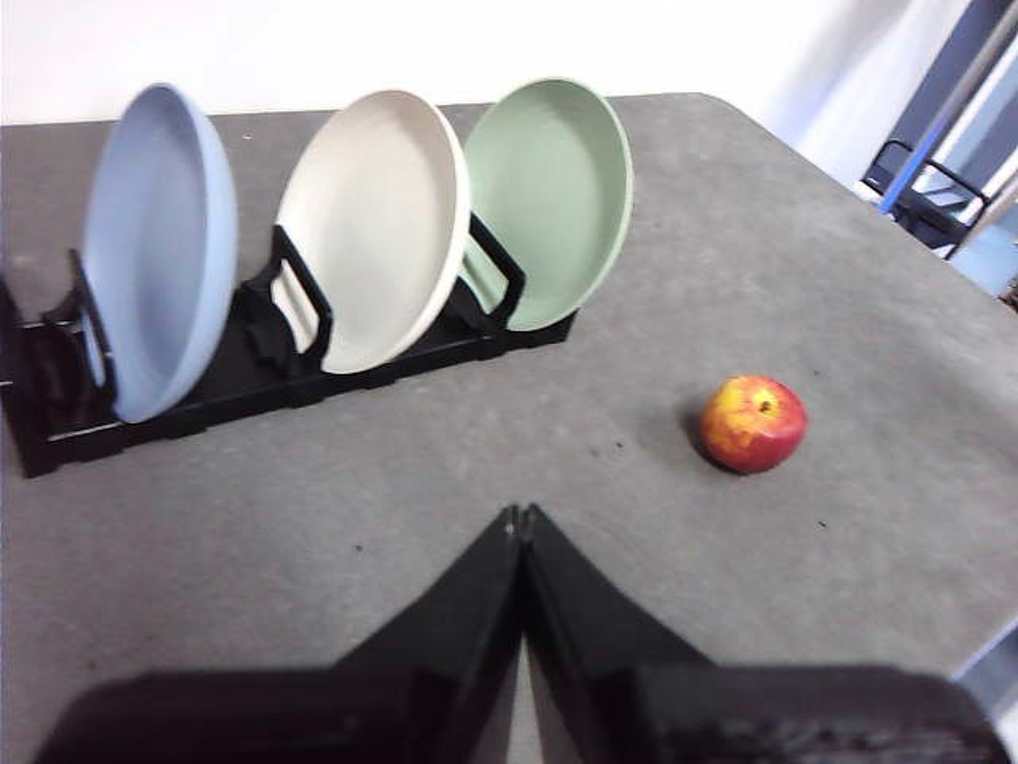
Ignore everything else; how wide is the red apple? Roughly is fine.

About 71 millimeters

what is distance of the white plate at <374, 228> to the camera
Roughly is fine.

About 539 millimeters

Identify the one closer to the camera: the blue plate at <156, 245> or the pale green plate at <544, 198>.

The blue plate

